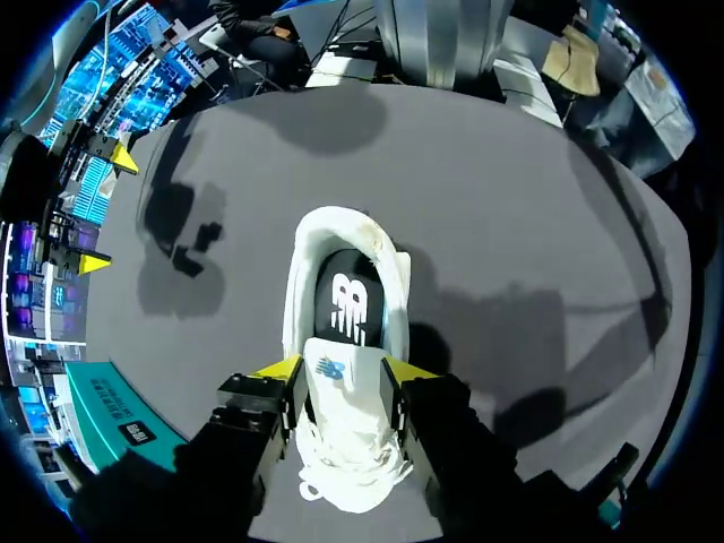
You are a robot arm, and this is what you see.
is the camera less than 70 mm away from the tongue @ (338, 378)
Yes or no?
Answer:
no
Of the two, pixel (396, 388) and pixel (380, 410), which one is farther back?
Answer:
pixel (380, 410)
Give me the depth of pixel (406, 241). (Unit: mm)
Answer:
234
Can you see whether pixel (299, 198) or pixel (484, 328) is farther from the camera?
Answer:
pixel (299, 198)
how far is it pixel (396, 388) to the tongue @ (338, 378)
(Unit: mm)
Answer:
64
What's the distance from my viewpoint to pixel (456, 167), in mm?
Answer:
236
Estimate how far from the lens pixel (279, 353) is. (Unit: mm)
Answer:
239
